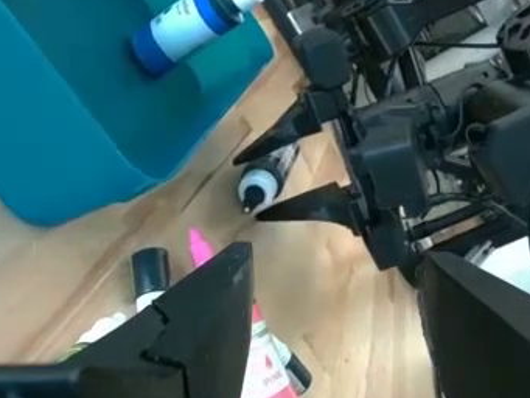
Projected onto the approach axis, the distance from the fingertips to the teal bin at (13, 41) comes to 7 cm.
Horizontally, the teal bin is offset from the gripper to the left.
In the gripper frame, the teal bin's up/down displacement from the approach line is 4 cm up.
